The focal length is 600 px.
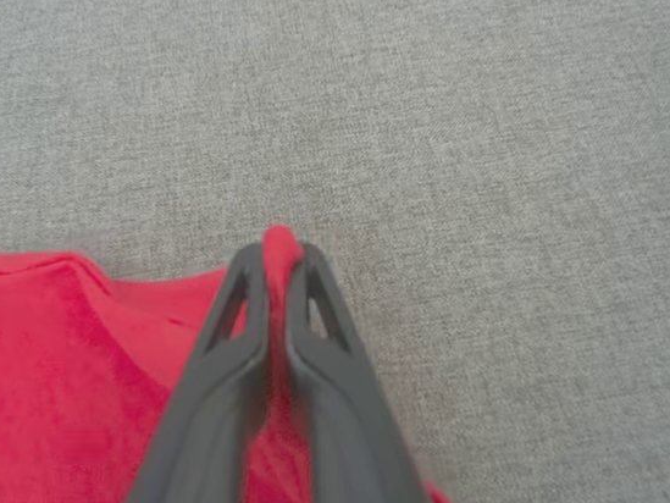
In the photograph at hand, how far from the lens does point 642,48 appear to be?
0.599 ft

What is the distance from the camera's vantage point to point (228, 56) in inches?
7.37

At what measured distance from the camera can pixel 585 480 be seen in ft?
0.45

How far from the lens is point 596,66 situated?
180 millimetres

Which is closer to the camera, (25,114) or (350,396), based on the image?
(350,396)

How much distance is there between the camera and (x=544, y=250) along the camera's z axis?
15.7 centimetres

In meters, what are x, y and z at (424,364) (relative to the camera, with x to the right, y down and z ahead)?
(0.021, 0.027, 0.147)

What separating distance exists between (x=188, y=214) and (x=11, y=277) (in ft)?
0.16

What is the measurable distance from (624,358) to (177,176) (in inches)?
4.88

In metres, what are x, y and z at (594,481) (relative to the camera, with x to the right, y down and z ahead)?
(0.056, 0.050, 0.138)

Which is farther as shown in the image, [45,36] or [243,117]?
[45,36]

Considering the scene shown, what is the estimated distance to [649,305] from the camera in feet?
0.50

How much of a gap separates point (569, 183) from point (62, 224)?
14.0cm

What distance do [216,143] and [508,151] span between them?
3.27 inches

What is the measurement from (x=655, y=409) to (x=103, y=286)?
0.438 ft

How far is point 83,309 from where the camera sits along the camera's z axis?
150 mm

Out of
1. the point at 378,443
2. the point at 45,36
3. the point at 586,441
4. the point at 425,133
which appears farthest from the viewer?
the point at 45,36

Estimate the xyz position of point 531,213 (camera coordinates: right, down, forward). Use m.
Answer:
(0.052, -0.010, 0.161)

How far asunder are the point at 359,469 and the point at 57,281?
0.380 feet

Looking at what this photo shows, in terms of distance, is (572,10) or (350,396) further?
(572,10)

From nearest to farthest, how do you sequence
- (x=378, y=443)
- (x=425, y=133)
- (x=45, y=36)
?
(x=378, y=443)
(x=425, y=133)
(x=45, y=36)

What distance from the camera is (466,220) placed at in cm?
16.1

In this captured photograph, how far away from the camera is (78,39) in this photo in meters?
0.20
